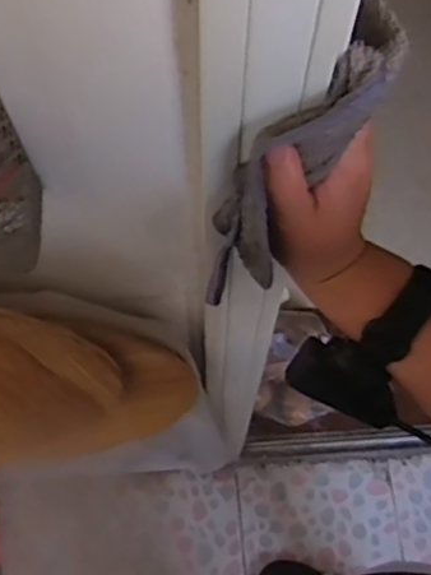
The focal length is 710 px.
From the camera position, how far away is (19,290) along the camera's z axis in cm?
50.9

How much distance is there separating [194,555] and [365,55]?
50.09 inches

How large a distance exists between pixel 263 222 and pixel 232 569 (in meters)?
1.204

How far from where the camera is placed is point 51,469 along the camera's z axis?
1425mm

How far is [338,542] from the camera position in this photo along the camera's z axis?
57.04 inches

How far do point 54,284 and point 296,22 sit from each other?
0.943 feet

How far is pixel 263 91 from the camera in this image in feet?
1.094

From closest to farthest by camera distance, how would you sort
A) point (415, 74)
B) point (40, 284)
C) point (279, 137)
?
point (279, 137) < point (40, 284) < point (415, 74)

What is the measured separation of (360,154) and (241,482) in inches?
47.35

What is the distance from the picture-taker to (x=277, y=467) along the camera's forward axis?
1499 millimetres

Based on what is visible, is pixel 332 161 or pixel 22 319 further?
pixel 22 319

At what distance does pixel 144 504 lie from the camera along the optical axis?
4.701ft

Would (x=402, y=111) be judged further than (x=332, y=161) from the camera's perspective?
Yes

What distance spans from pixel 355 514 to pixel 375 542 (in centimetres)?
6.8

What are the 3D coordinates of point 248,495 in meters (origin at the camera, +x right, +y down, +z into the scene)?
(0.069, 0.442, 1.488)

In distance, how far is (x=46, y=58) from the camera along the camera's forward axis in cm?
32.0

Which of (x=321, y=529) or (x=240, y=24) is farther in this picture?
(x=321, y=529)

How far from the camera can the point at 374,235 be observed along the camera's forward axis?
1.868 metres

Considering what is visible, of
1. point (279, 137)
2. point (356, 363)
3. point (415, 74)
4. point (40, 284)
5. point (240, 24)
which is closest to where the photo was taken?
point (240, 24)

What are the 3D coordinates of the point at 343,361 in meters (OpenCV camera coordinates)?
(0.080, 0.046, 0.440)

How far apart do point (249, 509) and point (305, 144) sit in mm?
1238

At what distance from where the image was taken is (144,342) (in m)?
0.602

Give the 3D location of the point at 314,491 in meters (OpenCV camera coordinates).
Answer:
(0.210, 0.434, 1.489)
